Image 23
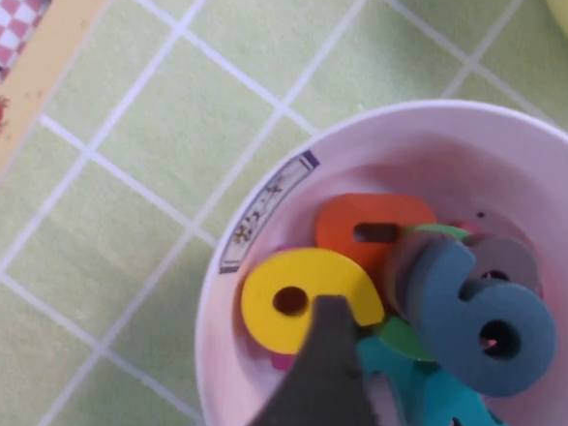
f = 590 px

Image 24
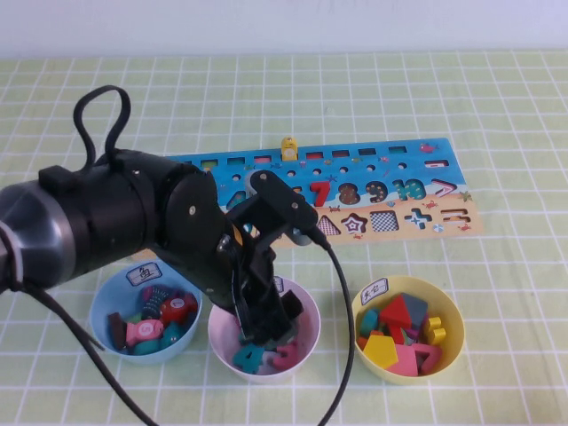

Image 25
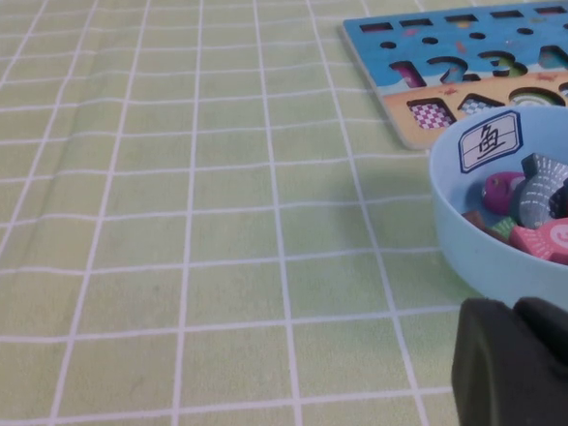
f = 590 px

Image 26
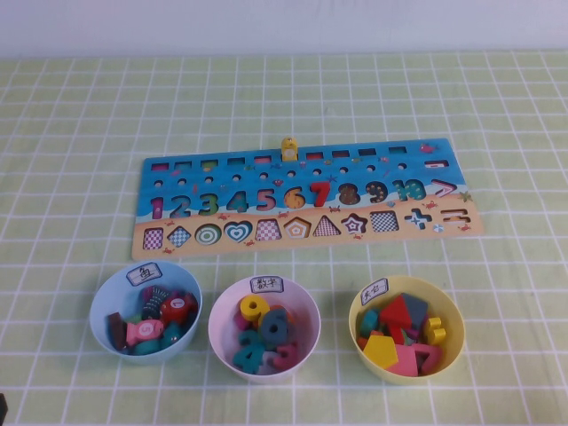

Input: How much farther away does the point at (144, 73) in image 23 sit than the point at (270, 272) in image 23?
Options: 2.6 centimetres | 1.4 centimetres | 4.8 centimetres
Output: 2.6 centimetres
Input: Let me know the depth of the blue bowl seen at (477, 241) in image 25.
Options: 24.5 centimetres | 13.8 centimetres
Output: 24.5 centimetres
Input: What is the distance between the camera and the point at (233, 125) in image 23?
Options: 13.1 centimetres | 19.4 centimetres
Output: 19.4 centimetres
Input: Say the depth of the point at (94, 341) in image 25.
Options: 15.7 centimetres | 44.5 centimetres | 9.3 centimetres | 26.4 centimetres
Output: 26.4 centimetres
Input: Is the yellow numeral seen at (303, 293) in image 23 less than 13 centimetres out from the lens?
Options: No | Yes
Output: No
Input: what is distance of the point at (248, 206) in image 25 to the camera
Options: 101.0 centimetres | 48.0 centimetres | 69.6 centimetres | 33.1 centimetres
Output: 33.1 centimetres
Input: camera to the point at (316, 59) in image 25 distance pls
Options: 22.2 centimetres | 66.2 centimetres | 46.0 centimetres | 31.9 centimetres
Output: 46.0 centimetres
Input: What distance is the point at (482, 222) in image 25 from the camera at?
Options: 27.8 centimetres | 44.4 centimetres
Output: 27.8 centimetres
